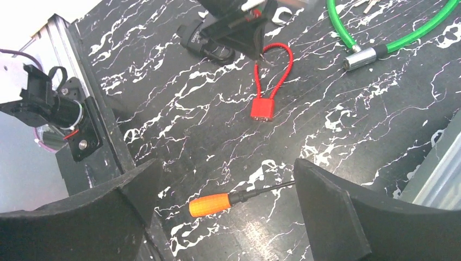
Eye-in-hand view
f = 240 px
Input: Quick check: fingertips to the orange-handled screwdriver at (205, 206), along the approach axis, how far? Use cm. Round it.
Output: About 6 centimeters.
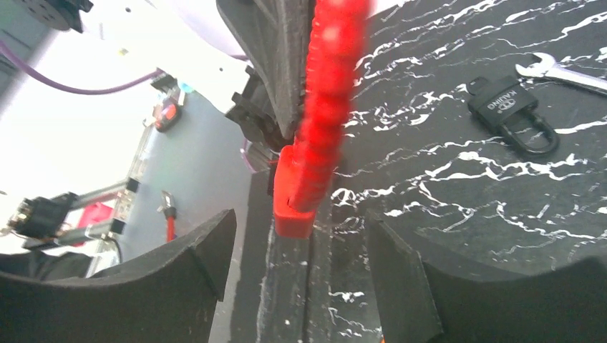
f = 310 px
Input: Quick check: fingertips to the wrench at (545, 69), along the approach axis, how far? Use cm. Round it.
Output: About 25 centimeters.
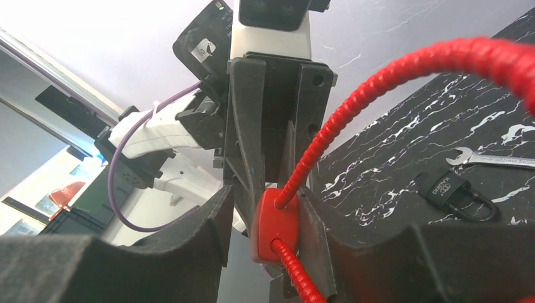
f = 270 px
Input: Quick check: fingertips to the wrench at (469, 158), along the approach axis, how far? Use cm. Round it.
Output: About 18 centimeters.
